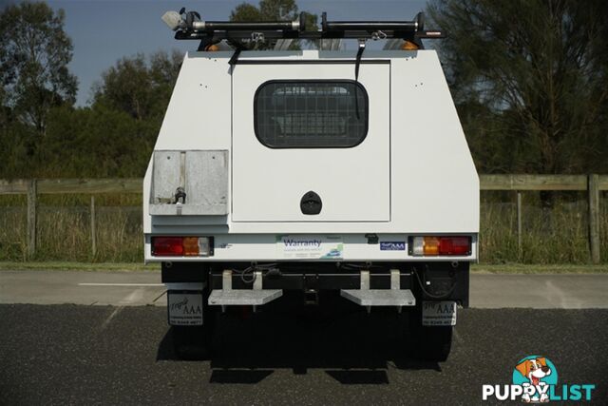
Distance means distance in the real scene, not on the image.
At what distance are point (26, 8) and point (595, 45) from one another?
55.4 feet

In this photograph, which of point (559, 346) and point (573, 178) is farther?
point (573, 178)

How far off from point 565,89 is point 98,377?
14.2 m

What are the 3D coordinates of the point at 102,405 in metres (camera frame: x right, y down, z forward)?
(-1.40, 1.40, 5.02)

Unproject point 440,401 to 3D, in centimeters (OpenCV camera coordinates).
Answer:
(96, 140, 513)

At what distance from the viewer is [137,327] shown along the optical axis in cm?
742

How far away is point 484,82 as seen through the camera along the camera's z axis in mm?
17828

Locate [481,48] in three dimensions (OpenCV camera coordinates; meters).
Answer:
(4.32, -3.77, 17.70)

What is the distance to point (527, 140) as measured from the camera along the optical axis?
57.5 ft

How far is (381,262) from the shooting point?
539 centimetres

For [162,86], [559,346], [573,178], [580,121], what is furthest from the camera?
[162,86]

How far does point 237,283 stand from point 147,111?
42163 millimetres

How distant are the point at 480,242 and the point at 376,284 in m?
6.42

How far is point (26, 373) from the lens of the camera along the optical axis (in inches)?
227

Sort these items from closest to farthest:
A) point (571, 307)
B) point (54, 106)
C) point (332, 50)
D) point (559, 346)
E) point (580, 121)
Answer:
point (332, 50), point (559, 346), point (571, 307), point (580, 121), point (54, 106)

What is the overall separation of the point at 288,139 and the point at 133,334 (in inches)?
116

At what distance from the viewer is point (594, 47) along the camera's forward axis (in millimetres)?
16734

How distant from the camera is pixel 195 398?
16.9ft

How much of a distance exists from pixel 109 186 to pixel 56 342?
5600 millimetres

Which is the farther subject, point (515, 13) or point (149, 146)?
point (149, 146)

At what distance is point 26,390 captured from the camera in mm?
5359

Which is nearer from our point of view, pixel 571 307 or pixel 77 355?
pixel 77 355

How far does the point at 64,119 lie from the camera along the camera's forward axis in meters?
26.5
